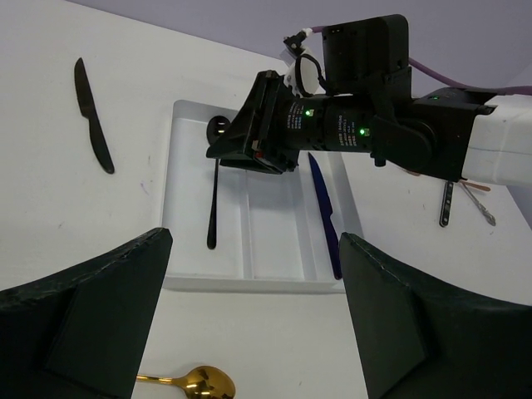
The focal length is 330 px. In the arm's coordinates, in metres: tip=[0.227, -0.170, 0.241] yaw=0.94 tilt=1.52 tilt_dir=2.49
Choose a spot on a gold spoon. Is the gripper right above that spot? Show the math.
Gold spoon: pixel (205, 382)
Where the gripper would land: (174, 345)
Gap right in the image ≈ 0.034 m
Gap up in the image ≈ -0.031 m
Image right, in the arm's axes = (cos(yaw), sin(yaw)) = (cos(0.94), sin(0.94)) = (0.590, 0.808)
Image up, in the arm's axes = (-sin(yaw), cos(yaw)) = (-0.808, 0.590)
Move = gap right × image right + gap up × image up = 0.034 × (0.590, 0.808) + (-0.031) × (-0.808, 0.590) = (0.045, 0.009) m
Target = tip + move = (0.227, -0.170) + (0.045, 0.009) = (0.272, -0.161) m
Length of the move = √(0.045² + 0.009²) = 0.046 m
Lined up (within 0.02 m)? 0.046 ≥ 0.02, so no
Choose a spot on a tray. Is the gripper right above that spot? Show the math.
Tray: pixel (270, 249)
Where the gripper would land: (174, 345)
Gap right in the image ≈ 0.099 m
Gap up in the image ≈ 0.124 m
Image right, in the arm's axes = (cos(yaw), sin(yaw)) = (cos(0.94), sin(0.94)) = (0.590, 0.808)
Image up, in the arm's axes = (-sin(yaw), cos(yaw)) = (-0.808, 0.590)
Move = gap right × image right + gap up × image up = 0.099 × (0.590, 0.808) + 0.124 × (-0.808, 0.590) = (-0.042, 0.153) m
Target = tip + move = (0.227, -0.170) + (-0.042, 0.153) = (0.185, -0.017) m
Length of the move = √((-0.042)² + 0.153²) = 0.159 m
Lined up (within 0.02 m)? 0.159 ≥ 0.02, so no
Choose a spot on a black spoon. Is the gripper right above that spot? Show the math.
Black spoon: pixel (219, 122)
Where the gripper would land: (174, 345)
Gap right in the image ≈ 0.006 m
Gap up in the image ≈ 0.298 m
Image right, in the arm's axes = (cos(yaw), sin(yaw)) = (cos(0.94), sin(0.94)) = (0.590, 0.808)
Image up, in the arm's axes = (-sin(yaw), cos(yaw)) = (-0.808, 0.590)
Move = gap right × image right + gap up × image up = 0.006 × (0.590, 0.808) + 0.298 × (-0.808, 0.590) = (-0.237, 0.181) m
Target = tip + move = (0.227, -0.170) + (-0.237, 0.181) = (-0.010, 0.011) m
Length of the move = √((-0.237)² + 0.181²) = 0.298 m
Lined up (within 0.02 m)? 0.298 ≥ 0.02, so no
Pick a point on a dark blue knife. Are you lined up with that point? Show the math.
Dark blue knife: pixel (324, 201)
Where the gripper would land: (174, 345)
Gap right in the image ≈ 0.183 m
Gap up in the image ≈ 0.218 m
Image right, in the arm's axes = (cos(yaw), sin(yaw)) = (cos(0.94), sin(0.94)) = (0.590, 0.808)
Image up, in the arm's axes = (-sin(yaw), cos(yaw)) = (-0.808, 0.590)
Move = gap right × image right + gap up × image up = 0.183 × (0.590, 0.808) + 0.218 × (-0.808, 0.590) = (-0.068, 0.276) m
Target = tip + move = (0.227, -0.170) + (-0.068, 0.276) = (0.159, 0.106) m
Length of the move = √((-0.068)² + 0.276²) = 0.284 m
Lined up (within 0.02 m)? 0.284 ≥ 0.02, so no
